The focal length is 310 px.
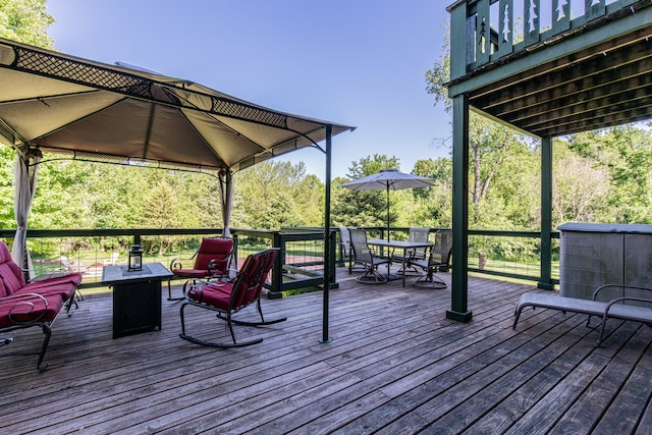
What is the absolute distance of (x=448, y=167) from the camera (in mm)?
17844

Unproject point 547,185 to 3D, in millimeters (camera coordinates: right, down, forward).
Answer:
(3756, -535, 5316)

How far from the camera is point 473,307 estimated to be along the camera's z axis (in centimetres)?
426

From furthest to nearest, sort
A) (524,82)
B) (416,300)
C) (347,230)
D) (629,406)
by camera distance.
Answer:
(347,230) → (416,300) → (524,82) → (629,406)

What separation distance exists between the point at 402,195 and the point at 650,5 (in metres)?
18.4

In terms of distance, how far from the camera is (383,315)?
388cm

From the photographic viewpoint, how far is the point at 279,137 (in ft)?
15.6

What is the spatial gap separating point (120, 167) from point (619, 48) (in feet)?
68.5

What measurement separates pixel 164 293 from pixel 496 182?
49.9 feet

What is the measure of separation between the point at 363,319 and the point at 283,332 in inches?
38.9

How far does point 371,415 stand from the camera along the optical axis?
191 cm

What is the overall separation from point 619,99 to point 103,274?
651 cm

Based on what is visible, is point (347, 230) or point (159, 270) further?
point (347, 230)

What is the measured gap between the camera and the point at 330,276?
5.32m

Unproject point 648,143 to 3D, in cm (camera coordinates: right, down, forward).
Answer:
(1207, -278, 1174)

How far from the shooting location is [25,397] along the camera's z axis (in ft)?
6.79

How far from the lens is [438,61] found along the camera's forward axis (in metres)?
15.2

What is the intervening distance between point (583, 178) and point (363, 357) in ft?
51.0

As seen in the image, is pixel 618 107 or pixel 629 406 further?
pixel 618 107

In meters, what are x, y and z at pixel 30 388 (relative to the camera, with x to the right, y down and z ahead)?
(-2.06, 1.19, 2.18)

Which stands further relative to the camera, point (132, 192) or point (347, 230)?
point (132, 192)

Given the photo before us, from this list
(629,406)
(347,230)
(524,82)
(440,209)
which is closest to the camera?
(629,406)

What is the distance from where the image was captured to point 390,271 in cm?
712
